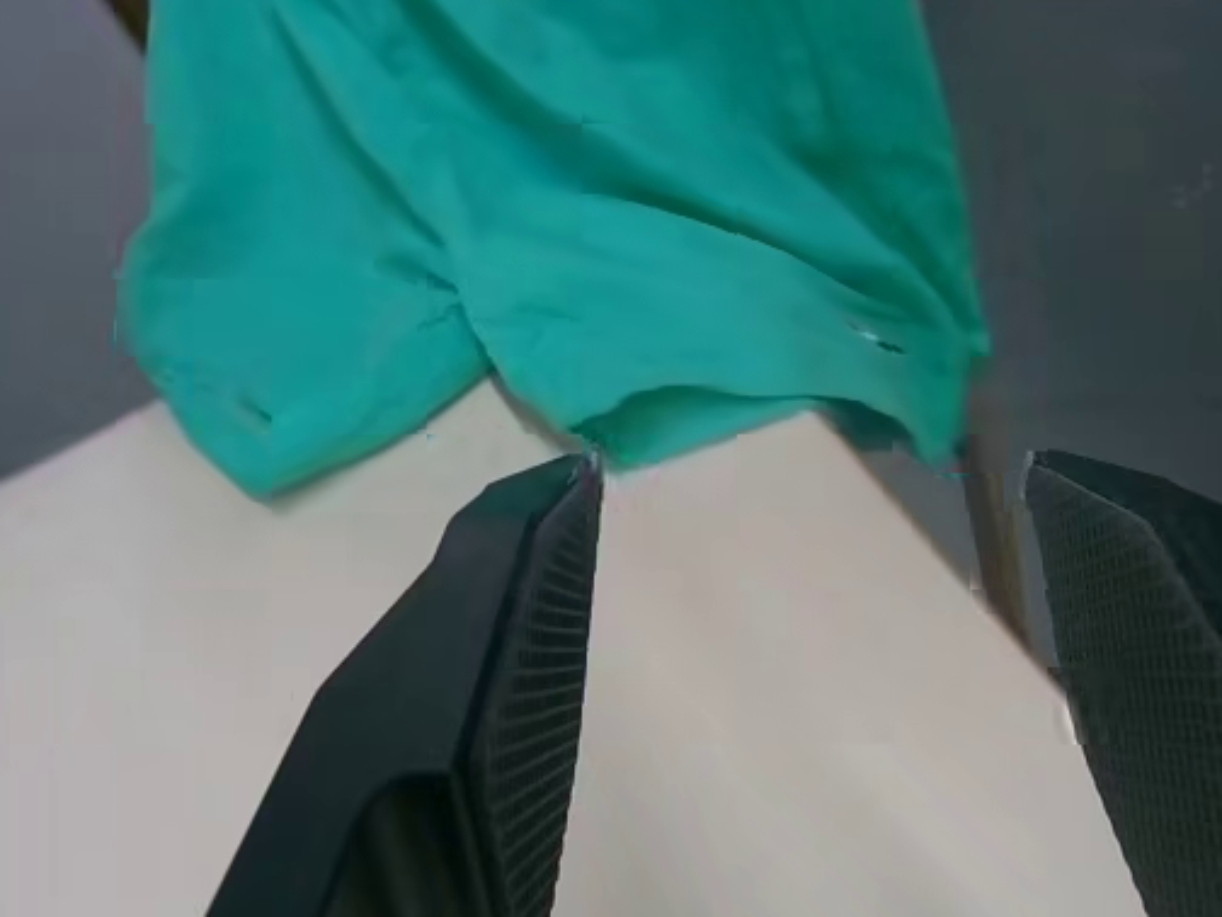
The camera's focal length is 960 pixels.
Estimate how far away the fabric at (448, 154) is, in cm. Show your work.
Real size ≈ 31.4 cm
Endpoints: (153, 154), (951, 154)
Size in the image = 951 − 153 = 798 px
Depth = focal length × real size ÷ size in the image = 960 × 31.4 ÷ 798 = 37.8 cm
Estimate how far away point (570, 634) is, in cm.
8.3
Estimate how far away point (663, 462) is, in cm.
33.0
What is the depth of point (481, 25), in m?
0.377
